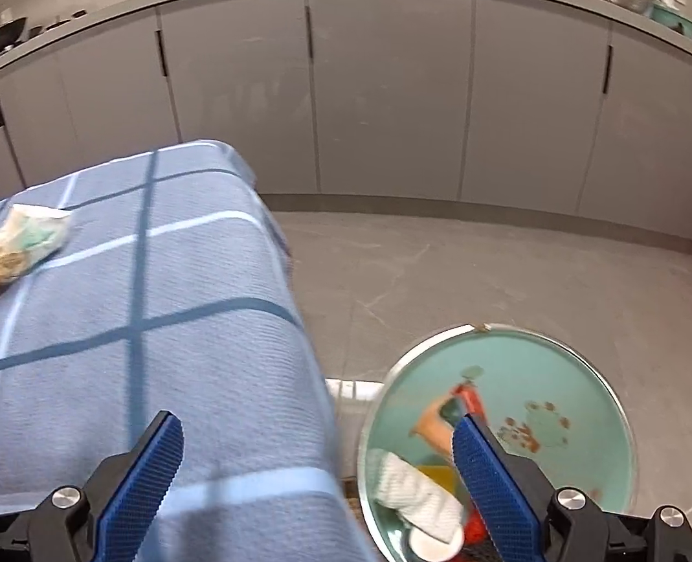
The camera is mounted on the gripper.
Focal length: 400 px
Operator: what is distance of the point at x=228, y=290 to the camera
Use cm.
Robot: roughly 21.9 cm
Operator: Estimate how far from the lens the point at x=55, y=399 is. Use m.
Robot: roughly 0.158 m
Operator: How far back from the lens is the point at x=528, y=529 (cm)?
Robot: roughly 6.3 cm
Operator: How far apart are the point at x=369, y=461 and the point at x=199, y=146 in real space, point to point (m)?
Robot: roughly 0.391 m
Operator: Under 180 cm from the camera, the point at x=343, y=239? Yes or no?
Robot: yes
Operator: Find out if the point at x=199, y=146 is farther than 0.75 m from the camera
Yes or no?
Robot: no
